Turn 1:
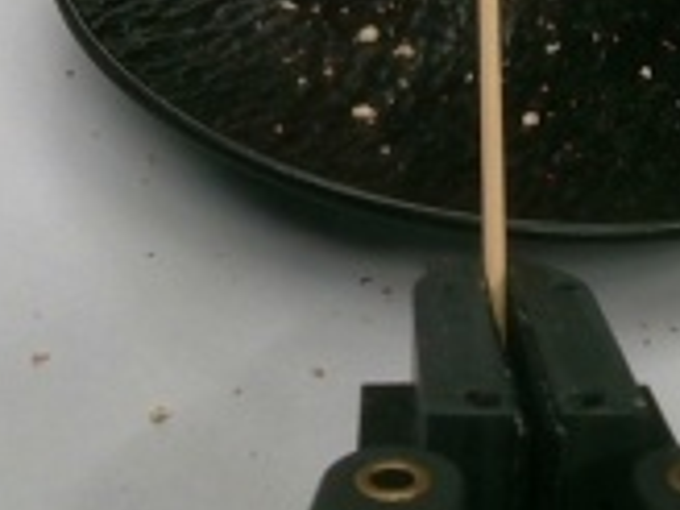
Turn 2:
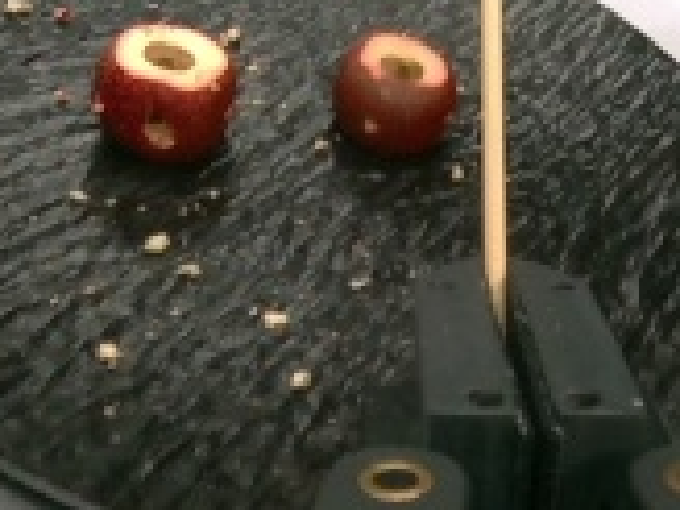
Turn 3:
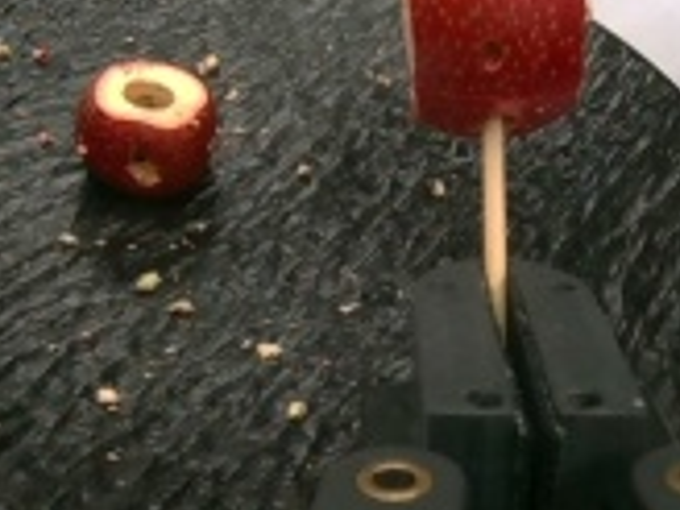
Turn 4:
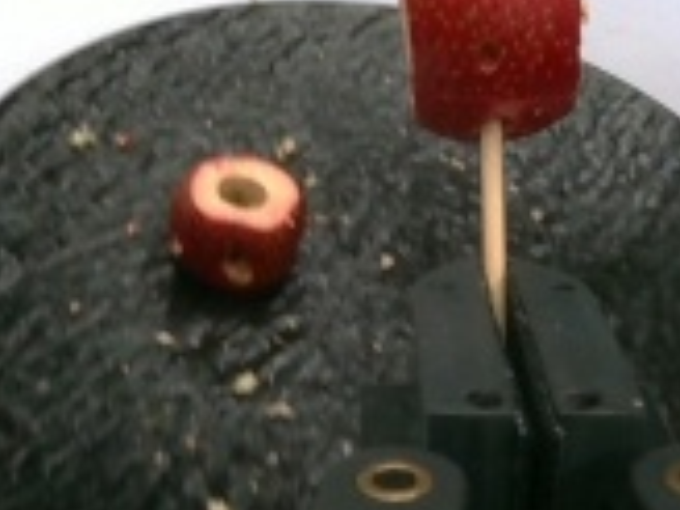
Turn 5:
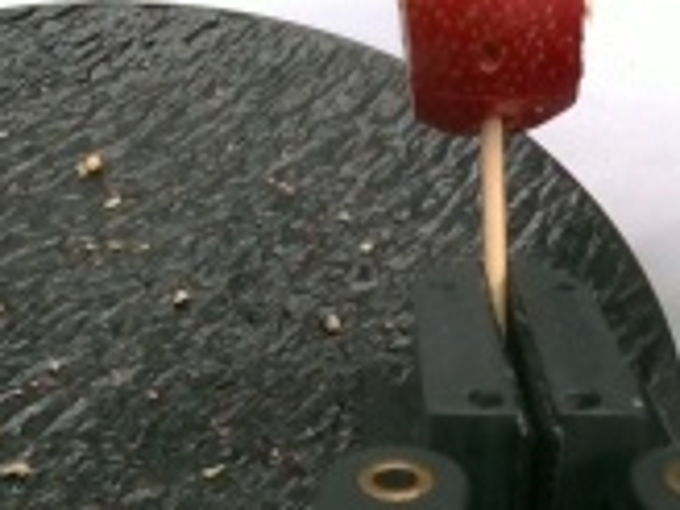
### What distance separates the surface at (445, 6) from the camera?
Somewhere near 9.3 cm.

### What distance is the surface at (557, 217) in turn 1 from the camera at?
About 14.8 cm.

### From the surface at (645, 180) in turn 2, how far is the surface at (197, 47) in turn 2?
11.0 cm

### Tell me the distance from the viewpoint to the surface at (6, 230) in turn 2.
Roughly 17.6 cm from the viewpoint.

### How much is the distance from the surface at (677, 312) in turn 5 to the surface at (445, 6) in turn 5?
Around 16.9 cm.

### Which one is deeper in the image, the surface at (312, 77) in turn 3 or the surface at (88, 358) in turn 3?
That's the surface at (312, 77) in turn 3.

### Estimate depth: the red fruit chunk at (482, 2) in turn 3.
About 8.4 cm.

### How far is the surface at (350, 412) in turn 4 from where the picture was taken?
Roughly 18.6 cm.

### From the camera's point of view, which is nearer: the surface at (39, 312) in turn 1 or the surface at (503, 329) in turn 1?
It's the surface at (503, 329) in turn 1.

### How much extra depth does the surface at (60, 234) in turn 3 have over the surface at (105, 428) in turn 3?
Around 3.6 cm, I think.

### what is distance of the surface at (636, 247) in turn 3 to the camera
I'd estimate 20.6 cm.

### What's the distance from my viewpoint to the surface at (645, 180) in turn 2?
It's roughly 21.7 cm from the lens.

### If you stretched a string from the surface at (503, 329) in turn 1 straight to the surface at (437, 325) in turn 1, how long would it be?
Roughly 0.9 cm.

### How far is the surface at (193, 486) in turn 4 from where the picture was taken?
16.4 cm from the camera.

